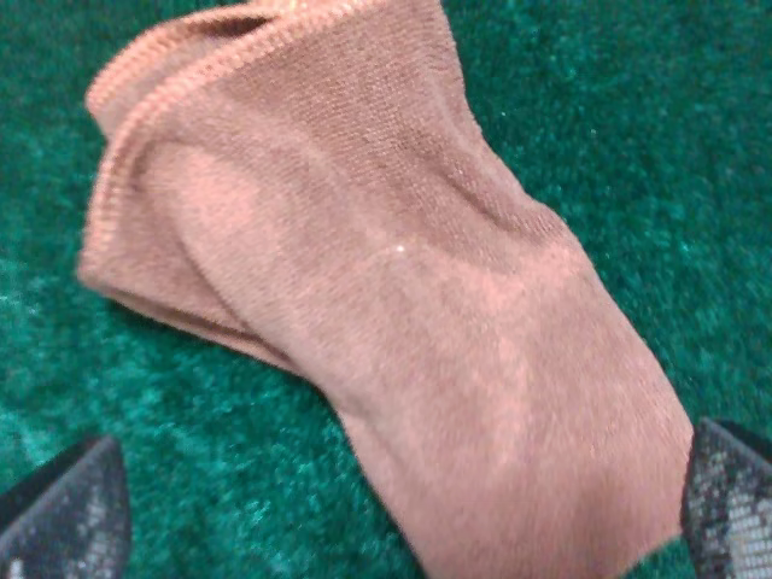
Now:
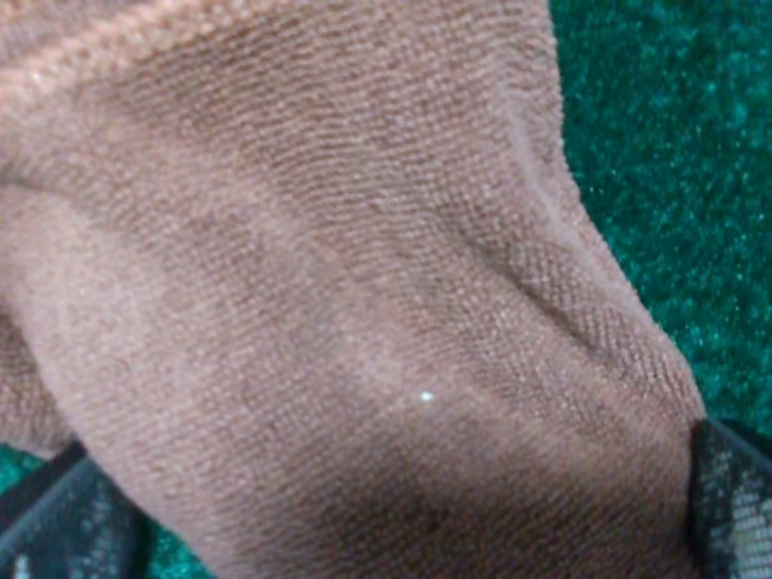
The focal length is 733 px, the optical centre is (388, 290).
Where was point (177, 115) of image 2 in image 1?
[257, 96]
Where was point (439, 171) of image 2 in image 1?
[396, 113]
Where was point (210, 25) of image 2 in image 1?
[273, 47]
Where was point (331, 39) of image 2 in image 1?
[335, 48]
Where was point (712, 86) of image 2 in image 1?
[553, 57]
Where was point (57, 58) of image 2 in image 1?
[195, 70]
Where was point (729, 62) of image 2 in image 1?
[560, 42]
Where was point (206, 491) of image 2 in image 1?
[290, 295]
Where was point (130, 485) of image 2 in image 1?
[247, 303]
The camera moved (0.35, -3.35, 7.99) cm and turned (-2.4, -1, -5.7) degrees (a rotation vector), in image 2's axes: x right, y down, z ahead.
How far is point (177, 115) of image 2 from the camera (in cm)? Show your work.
Same point in image 1: (257, 96)
Lens distortion: small
Corrected for the turn = (257, 96) rotated by (2.4, 1, 5.7) degrees = (290, 52)
Parallax in x = 290 - 177 = 113 px
Pixels from centre = 290 - 388 = -98 px
Depth = (focal length · move right - pixels from centre · move ahead) / parallax = (733 · 0.35 - (-98) · 7.99) / 113 = (256.55 - (-783.02)) / 113 = 1039.57 / 113 = 9.2 cm
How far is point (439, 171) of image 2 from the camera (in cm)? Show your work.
Same point in image 1: (396, 113)
Lens distortion: small
Corrected for the turn = (396, 113) rotated by (2.4, 1, 5.7) degrees = (428, 82)
Parallax in y = 82 - 171 = -89 px
Pixels from centre = 82 - 290 = -208 px
Depth = (focal length · move down - pixels from centre · move ahead) / parallax = (733 · (-3.35) - (-208) · 7.99) / (-89) = (-2455.55 - (-1661.92)) / (-89) = -793.63 / (-89) = 8.9 cm
